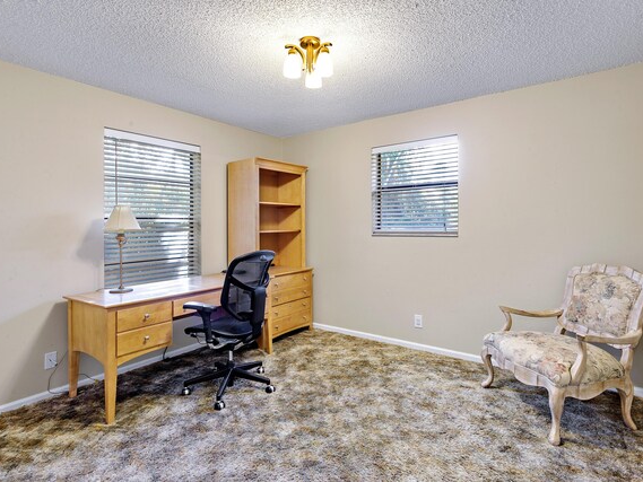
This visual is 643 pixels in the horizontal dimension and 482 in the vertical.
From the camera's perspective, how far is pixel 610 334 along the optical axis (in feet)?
7.51

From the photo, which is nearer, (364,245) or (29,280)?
(29,280)

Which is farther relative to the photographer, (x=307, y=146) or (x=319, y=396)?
(x=307, y=146)

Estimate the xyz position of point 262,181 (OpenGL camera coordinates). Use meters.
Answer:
(-0.70, 0.72, -4.36)

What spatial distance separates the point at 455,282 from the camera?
3.33 meters

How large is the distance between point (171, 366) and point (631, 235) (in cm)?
374

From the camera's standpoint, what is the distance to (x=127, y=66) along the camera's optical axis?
101 inches

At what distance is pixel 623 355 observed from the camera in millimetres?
2175

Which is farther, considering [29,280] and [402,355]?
[402,355]

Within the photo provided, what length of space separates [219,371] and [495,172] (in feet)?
9.10

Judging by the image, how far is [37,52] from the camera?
2.36 meters

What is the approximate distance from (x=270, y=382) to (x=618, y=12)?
3.13m

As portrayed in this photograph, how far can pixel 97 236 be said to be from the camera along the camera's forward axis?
2.95m

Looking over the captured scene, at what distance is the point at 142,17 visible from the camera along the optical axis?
1975 mm

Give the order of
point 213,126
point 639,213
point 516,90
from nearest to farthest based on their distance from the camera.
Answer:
1. point 639,213
2. point 516,90
3. point 213,126

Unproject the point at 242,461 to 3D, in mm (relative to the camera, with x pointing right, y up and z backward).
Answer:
(-409, -1143, -1896)

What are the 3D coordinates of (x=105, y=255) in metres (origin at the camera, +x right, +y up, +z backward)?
(-1.76, -0.12, -3.01)

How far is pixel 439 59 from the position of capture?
8.05 ft

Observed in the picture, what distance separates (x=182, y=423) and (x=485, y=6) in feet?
9.59

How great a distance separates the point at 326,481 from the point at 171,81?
113 inches

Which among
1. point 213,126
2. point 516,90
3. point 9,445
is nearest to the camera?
point 9,445

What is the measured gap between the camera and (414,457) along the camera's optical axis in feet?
6.25

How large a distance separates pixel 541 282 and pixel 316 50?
244 cm
